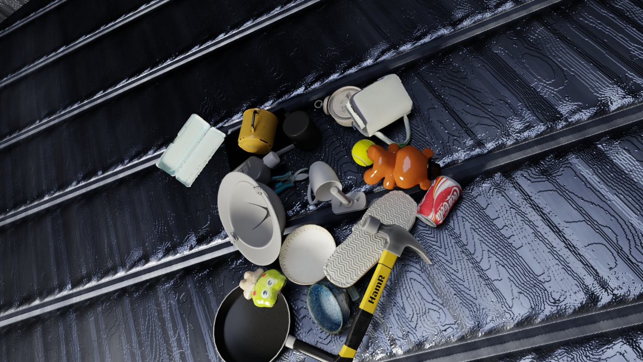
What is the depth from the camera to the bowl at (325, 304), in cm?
101.8
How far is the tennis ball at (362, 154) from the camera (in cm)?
115.3
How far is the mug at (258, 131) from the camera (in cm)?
126.6
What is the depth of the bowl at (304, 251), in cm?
109.1
